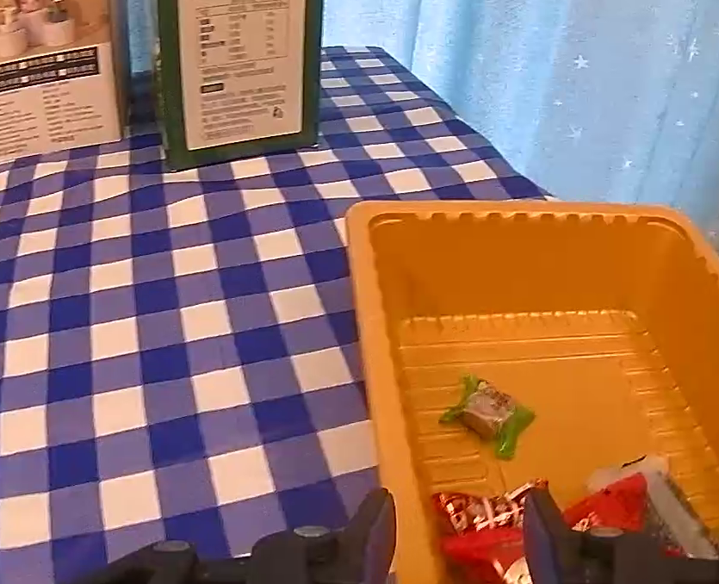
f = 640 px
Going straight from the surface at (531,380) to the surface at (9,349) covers 0.302 m.
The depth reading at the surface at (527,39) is 0.784 m.
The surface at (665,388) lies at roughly 0.338 m from the camera.
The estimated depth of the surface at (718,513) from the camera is 0.272 m.
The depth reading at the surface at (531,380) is 0.339 m.
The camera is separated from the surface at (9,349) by 0.340 m.
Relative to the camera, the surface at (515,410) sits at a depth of 0.303 m.
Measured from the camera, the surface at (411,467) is 0.221 m away.
